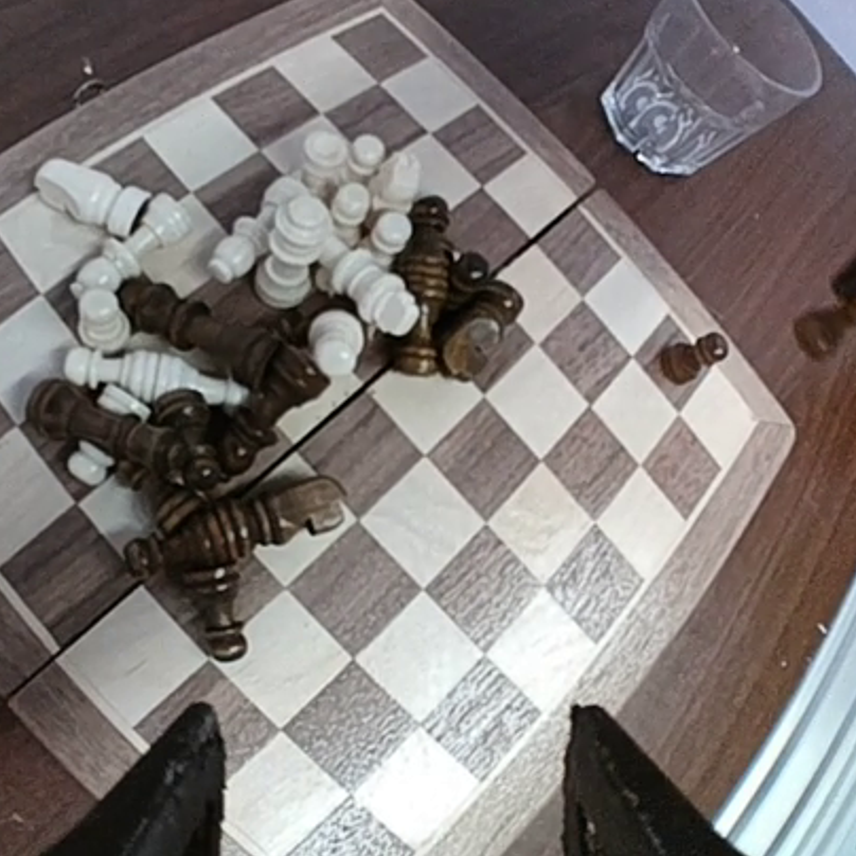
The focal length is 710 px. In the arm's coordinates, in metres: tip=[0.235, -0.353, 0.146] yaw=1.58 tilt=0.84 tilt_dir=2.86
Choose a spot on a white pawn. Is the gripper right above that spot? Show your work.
White pawn: pixel (85, 193)
Where the gripper would land: (282, 687)
Error right in the image ≈ -0.074 m
Error up in the image ≈ 0.141 m
Image right, in the arm's axes = (cos(yaw), sin(yaw)) = (cos(1.58), sin(1.58)) = (-0.009, 1.000)
Image up, in the arm's axes = (-sin(yaw), cos(yaw)) = (-1.000, -0.009)
Move = error right * image right + error up * image up = -0.074 * (-0.009, 1.000) + 0.141 * (-1.000, -0.009) = (-0.140, -0.075) m
Goal = tip + move = (0.235, -0.353) + (-0.140, -0.075) = (0.095, -0.428) m
Distance to move = sqrt((-0.140)^2 + (-0.075)^2) = 0.159 m
Lined up (within 0.02 m)? 0.159 >= 0.02, so no
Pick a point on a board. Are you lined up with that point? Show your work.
Board: pixel (547, 509)
Where the gripper would land: (282, 687)
Error right in the image ≈ 0.088 m
Error up in the image ≈ 0.057 m
Image right, in the arm's axes = (cos(yaw), sin(yaw)) = (cos(1.58), sin(1.58)) = (-0.009, 1.000)
Image up, in the arm's axes = (-sin(yaw), cos(yaw)) = (-1.000, -0.009)
Move = error right * image right + error up * image up = 0.088 * (-0.009, 1.000) + 0.057 * (-1.000, -0.009) = (-0.058, 0.087) m
Goal = tip + move = (0.235, -0.353) + (-0.058, 0.087) = (0.177, -0.266) m
Distance to move = sqrt((-0.058)^2 + 0.087^2) = 0.105 m
Lined up (within 0.02 m)? 0.105 >= 0.02, so no
